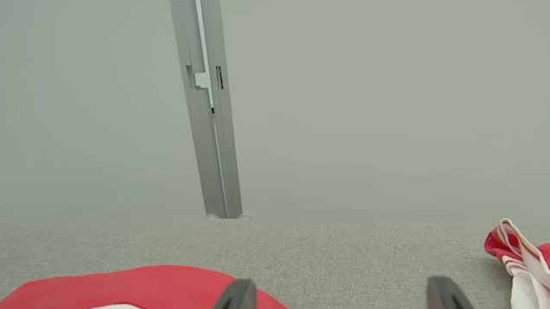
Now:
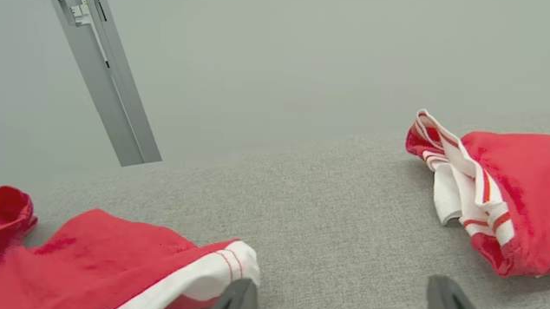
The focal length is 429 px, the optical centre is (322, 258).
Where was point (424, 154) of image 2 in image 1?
[504, 258]
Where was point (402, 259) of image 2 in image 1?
out of view
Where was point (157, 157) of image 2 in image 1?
[237, 208]
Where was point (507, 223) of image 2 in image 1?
out of view
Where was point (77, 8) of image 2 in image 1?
[200, 75]
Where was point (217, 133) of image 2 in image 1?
[295, 195]
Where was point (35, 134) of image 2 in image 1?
[136, 171]
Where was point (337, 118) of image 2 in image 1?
[407, 198]
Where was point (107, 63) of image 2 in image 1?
[213, 123]
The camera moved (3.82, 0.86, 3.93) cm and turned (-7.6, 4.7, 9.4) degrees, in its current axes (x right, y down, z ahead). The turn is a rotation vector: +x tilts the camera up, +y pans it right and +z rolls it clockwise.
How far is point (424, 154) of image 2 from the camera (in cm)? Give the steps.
Same point in image 1: (504, 258)
Lens distortion: small
Corrected for the turn = (504, 258) rotated by (7.6, -4.7, -9.4) degrees = (459, 175)
Disparity in x = 459 − 424 = 35 px
Pixels from centre = 459 − 322 = 137 px
Depth = (focal length × move right − pixels from centre × move ahead) ÷ disparity = (429 × 3.82 − 137 × 3.93) ÷ 35 = (1638.78 − 538.41) ÷ 35 = 1100.37 ÷ 35 = 31.4 cm
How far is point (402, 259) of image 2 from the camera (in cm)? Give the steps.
Same point in image 1: out of view, so can't triangulate
Depth by eye ≈ 25.5 cm
